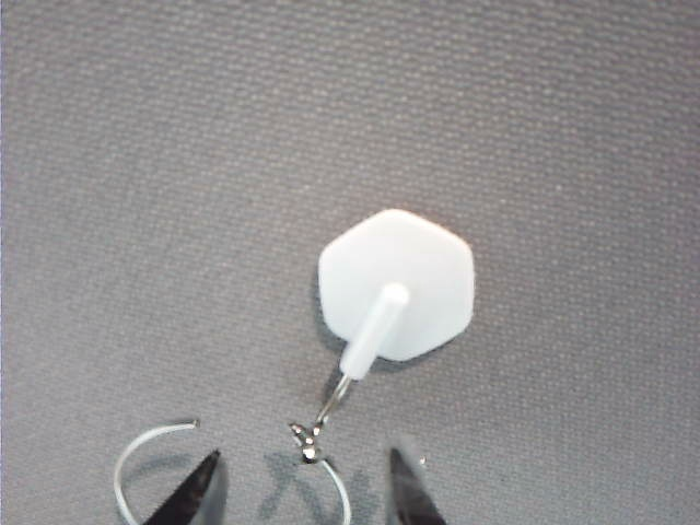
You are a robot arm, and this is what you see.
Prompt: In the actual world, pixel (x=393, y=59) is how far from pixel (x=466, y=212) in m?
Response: 0.031 m

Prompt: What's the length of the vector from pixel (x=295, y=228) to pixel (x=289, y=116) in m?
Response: 0.022 m

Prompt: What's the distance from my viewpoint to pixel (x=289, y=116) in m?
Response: 0.094 m

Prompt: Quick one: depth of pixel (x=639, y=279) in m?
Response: 0.098 m

